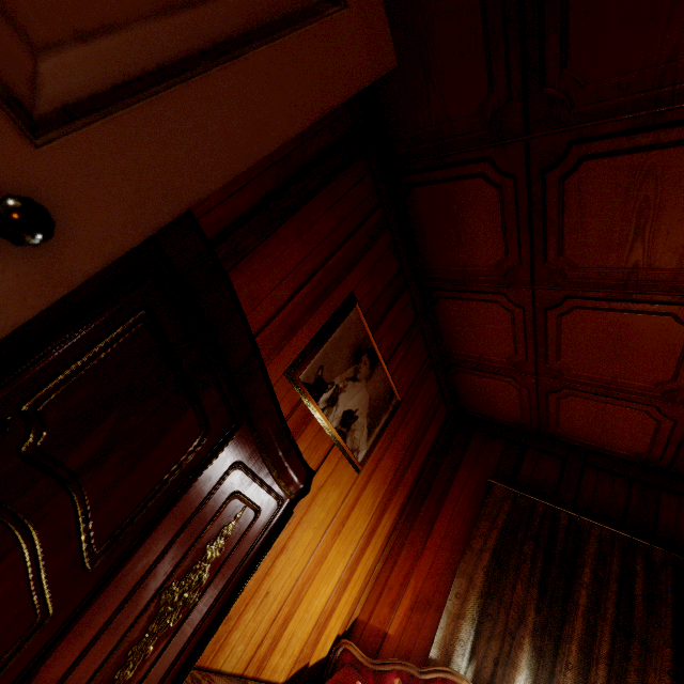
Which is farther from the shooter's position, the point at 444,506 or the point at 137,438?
the point at 444,506

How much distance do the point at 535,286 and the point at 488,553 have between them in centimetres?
193

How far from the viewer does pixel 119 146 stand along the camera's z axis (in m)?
0.46

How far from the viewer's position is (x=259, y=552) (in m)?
1.02

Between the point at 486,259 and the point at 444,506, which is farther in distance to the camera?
the point at 444,506

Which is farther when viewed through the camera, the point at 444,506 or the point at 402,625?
the point at 444,506

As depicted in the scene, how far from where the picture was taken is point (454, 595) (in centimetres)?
240

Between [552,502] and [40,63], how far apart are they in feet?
10.7

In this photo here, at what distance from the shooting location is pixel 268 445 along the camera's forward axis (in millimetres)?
975

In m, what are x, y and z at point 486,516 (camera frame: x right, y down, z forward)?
(1.13, 1.37, 2.67)

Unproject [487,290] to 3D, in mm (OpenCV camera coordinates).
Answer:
(950, -337, 2227)

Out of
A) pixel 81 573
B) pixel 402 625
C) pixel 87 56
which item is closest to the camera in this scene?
pixel 87 56

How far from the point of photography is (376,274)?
2125 mm

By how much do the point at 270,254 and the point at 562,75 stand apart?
134cm

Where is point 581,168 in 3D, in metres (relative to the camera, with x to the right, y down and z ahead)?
(1.05, -0.76, 1.49)

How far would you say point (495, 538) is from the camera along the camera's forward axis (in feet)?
8.38

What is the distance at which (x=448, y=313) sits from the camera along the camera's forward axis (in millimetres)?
2580

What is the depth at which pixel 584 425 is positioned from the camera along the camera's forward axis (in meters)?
2.64

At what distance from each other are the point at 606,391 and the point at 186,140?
9.00ft

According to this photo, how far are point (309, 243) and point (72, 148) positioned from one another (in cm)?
128

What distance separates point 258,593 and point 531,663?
1699 mm

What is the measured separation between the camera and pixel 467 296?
236 cm

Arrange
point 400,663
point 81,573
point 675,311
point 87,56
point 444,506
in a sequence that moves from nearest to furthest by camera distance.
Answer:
point 87,56 < point 81,573 < point 675,311 < point 400,663 < point 444,506
